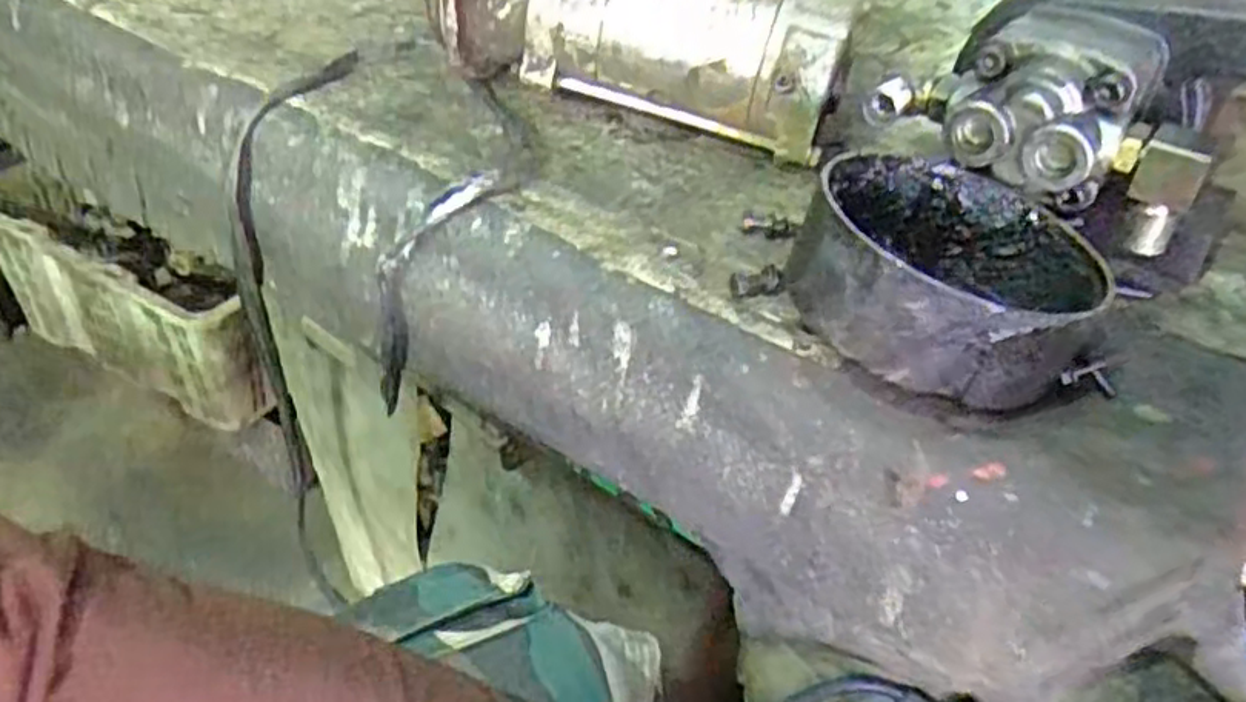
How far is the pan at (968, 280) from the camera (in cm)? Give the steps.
Edges: (800, 229), (1094, 338)
Real size ≈ 12.1 cm
Size in pixels = √((1094 - 800)² + (338 - 229)²) = 314 px
Focal length ≈ 930 px
Distance from the camera = focal length · real size / size in pixels = 930 · 12.1 / 314 = 35.8 cm
